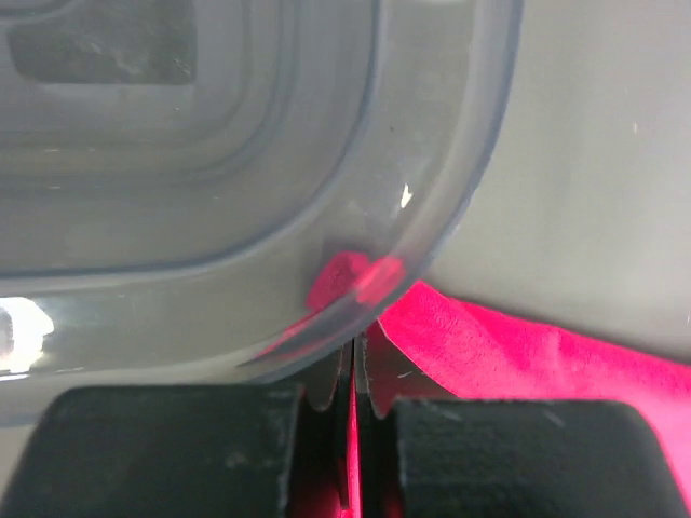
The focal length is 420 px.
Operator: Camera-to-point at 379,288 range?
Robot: 5.9 inches.
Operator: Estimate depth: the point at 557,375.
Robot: 6.9 inches or so.
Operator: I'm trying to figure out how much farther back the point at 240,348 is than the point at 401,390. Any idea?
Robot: Around 2.7 inches, I think.
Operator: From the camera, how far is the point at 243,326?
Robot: Somewhere near 5.7 inches.
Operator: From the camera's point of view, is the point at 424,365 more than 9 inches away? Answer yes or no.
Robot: No
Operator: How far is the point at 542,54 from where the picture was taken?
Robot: Roughly 5.5 inches from the viewpoint.
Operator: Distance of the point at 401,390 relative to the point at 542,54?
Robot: Straight line: 5.0 inches.
